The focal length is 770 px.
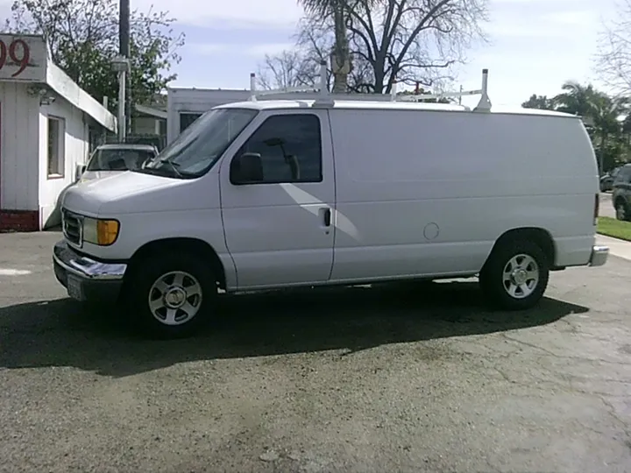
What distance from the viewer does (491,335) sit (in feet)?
24.6

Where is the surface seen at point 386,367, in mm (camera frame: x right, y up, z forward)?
(587, -1076, 6332)

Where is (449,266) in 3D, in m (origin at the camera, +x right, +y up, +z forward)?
(1.38, -0.31, 7.98)

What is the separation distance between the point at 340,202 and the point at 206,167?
1.33 m

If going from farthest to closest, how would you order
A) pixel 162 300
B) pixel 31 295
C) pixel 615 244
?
pixel 615 244 > pixel 31 295 > pixel 162 300

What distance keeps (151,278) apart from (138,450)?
2321 millimetres

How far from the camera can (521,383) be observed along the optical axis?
239 inches

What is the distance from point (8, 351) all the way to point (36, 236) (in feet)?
26.0

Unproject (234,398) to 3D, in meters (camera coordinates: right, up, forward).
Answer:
(-0.58, -1.16, 5.51)

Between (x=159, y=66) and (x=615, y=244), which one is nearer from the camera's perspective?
(x=615, y=244)

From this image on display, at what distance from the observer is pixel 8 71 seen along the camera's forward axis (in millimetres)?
13836

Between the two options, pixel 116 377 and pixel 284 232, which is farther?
pixel 284 232

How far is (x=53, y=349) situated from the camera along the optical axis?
21.5 ft

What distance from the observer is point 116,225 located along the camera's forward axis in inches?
255

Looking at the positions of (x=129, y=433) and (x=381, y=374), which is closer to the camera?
(x=129, y=433)

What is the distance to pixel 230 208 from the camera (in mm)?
6926

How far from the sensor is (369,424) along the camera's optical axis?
5.10 m

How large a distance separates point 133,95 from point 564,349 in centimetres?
2595

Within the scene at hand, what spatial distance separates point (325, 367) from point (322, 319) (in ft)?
5.28

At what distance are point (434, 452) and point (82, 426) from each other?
2.22 metres

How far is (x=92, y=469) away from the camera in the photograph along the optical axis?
4.33m

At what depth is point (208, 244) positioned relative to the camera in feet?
22.6

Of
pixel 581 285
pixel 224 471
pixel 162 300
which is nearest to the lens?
pixel 224 471
